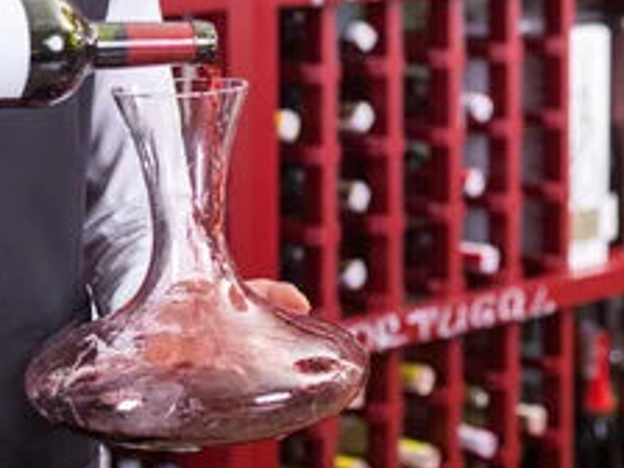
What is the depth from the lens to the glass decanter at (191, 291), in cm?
144.3
